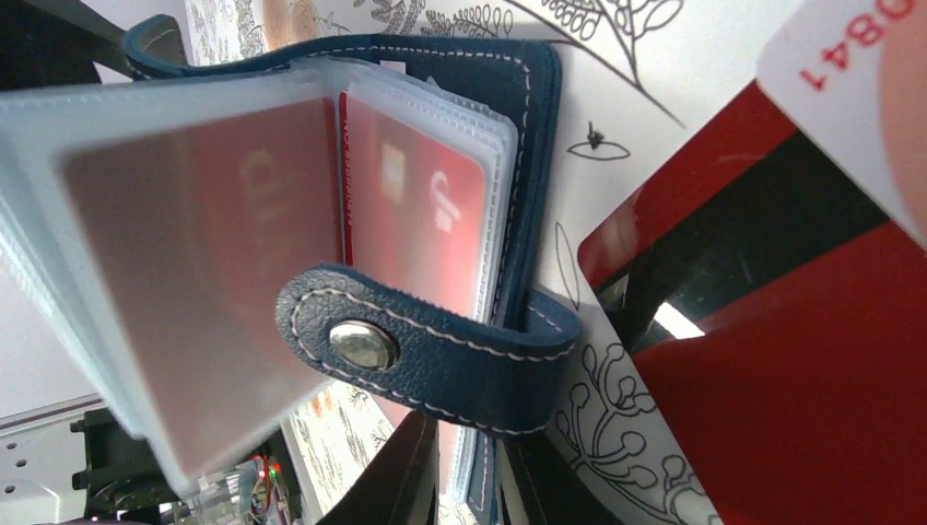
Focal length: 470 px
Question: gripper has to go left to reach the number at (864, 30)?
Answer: No

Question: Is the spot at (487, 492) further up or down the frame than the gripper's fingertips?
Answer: Down

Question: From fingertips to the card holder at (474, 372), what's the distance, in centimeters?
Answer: 3.8

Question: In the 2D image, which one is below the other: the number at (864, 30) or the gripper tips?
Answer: The gripper tips

